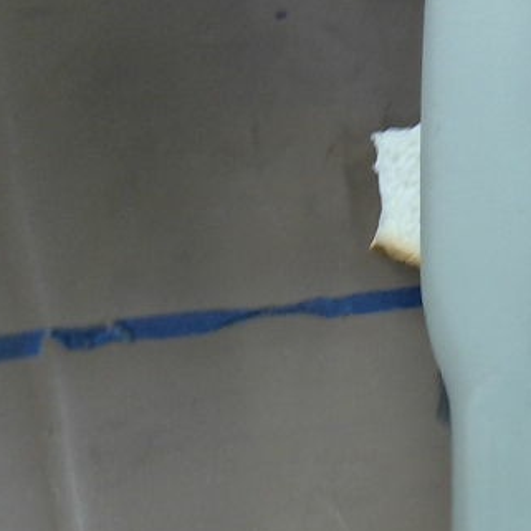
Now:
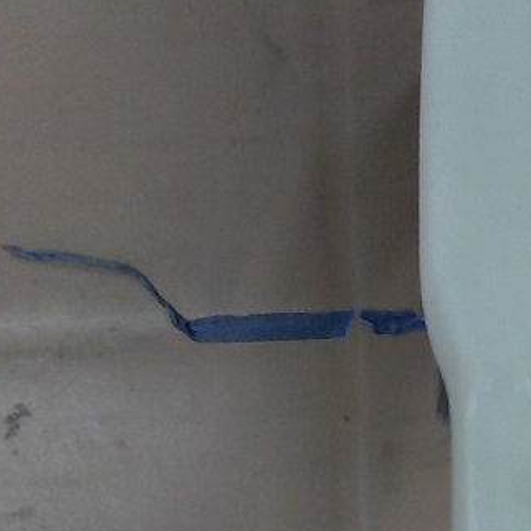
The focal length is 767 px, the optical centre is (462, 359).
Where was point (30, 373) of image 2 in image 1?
out of view
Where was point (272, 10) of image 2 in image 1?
out of view
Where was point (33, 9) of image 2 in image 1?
out of view
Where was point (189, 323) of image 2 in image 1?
out of view
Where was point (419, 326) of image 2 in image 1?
[105, 338]
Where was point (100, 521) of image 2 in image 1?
out of view
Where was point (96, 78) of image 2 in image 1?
out of view
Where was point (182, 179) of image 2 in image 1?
out of view
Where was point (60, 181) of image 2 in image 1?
out of view
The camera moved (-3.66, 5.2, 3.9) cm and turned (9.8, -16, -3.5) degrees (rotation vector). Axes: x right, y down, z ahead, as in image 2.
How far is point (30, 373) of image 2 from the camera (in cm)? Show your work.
Match in image 1: out of view, so can't triangulate
Estimated depth ≈ 27.5 cm
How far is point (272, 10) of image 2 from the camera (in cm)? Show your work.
Match in image 1: out of view, so can't triangulate
Estimated depth ≈ 28.2 cm
